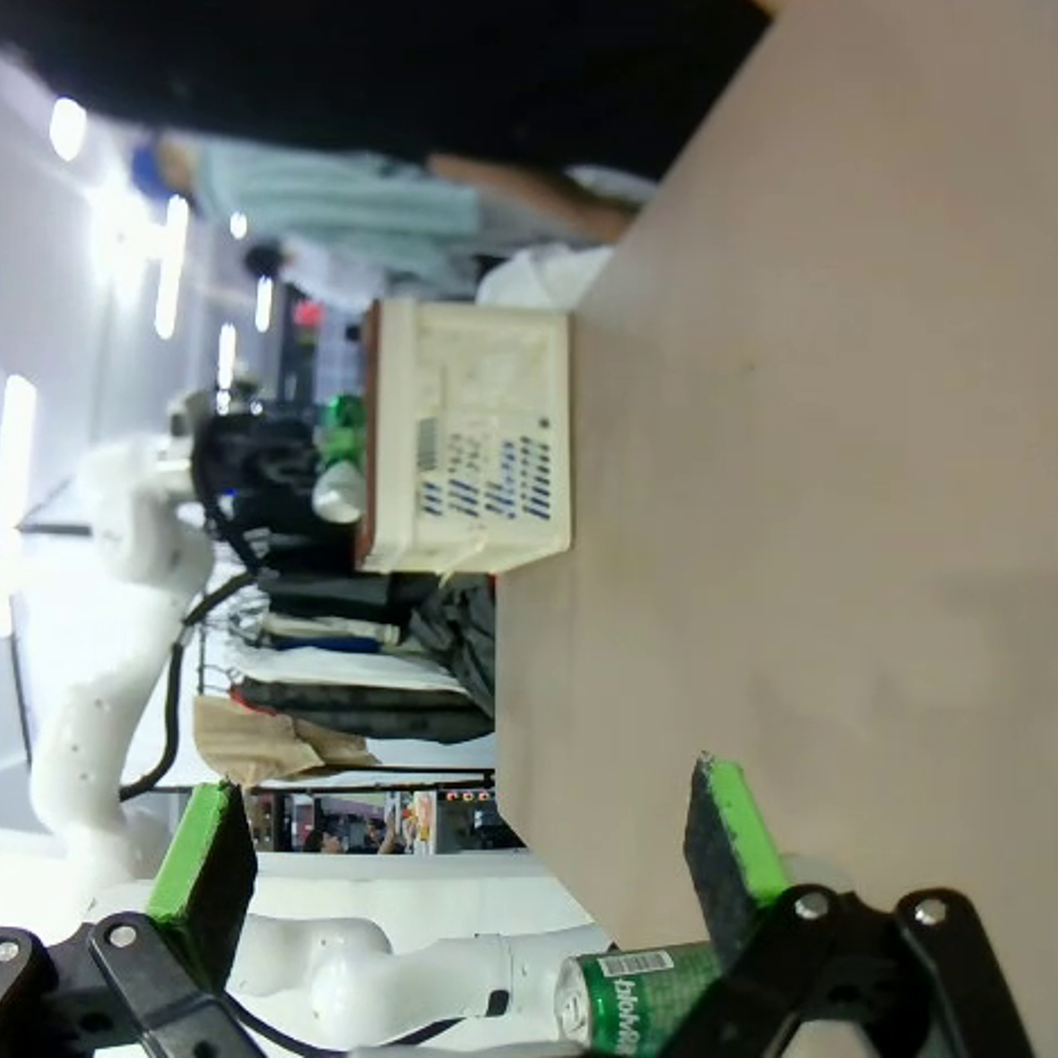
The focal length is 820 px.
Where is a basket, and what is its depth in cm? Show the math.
Position in the image: (466, 378)
Opposite edges: (370, 435), (569, 441)
Span in pixels = sqrt((569 - 370)^2 + (441 - 435)^2) = 199 px
True span: about 20.2 cm
Distance from the camera = focal length * true span / span in pixels = 820 * 20.2 / 199 = 83.2 cm
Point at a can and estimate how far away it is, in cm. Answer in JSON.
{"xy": [622, 1002], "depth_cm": 30.2}
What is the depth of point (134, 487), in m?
0.892
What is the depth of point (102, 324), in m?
3.779
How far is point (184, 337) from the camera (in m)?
4.753
